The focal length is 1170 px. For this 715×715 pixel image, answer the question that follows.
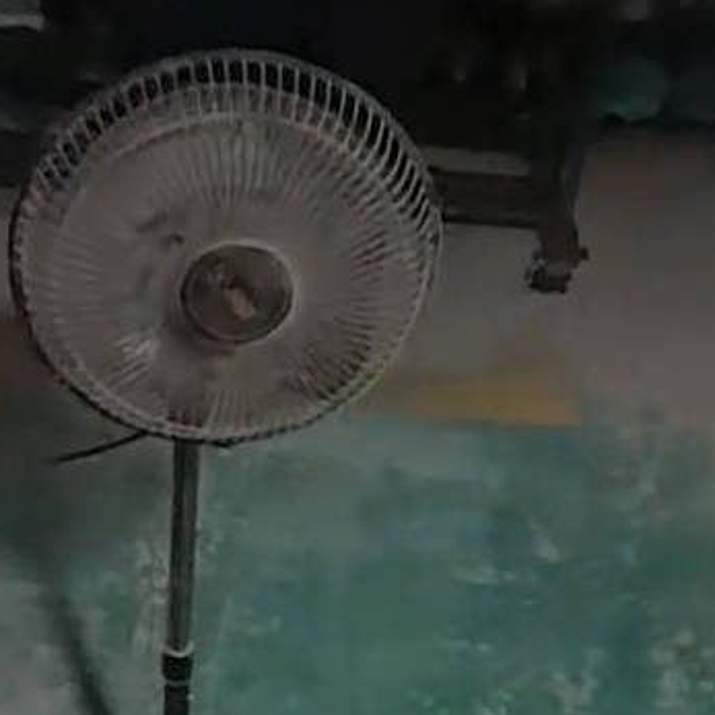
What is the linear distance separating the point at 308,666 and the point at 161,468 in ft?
2.07

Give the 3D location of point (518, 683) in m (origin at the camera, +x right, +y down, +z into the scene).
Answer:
(0.221, 0.446, 1.586)

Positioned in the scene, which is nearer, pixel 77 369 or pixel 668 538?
pixel 77 369

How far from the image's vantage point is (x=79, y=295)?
73.7 cm

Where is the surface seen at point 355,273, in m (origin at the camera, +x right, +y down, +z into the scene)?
(-0.001, -0.054, 0.758)

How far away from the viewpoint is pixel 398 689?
1.57m

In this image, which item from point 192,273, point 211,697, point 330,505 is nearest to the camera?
point 192,273

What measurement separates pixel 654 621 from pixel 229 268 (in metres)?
1.24

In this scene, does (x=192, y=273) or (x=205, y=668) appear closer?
(x=192, y=273)

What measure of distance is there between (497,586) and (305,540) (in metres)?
0.31

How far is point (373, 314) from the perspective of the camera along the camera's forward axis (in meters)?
0.77

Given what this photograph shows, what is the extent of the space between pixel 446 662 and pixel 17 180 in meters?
1.21

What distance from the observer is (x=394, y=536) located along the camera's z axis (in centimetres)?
183.4

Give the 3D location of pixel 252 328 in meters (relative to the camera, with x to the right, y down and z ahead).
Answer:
(-0.066, -0.018, 0.741)

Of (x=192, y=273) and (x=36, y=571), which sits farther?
(x=36, y=571)

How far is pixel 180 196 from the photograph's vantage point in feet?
2.36

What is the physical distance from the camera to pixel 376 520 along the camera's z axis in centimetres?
184.8

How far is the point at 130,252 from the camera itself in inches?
29.30

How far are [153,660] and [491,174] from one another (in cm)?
160.6

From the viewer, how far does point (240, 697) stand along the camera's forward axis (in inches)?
60.47

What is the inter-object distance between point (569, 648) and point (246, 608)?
18.51 inches

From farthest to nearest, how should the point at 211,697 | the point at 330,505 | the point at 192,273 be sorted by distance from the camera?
the point at 330,505 → the point at 211,697 → the point at 192,273

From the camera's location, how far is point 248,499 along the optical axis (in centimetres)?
190.0
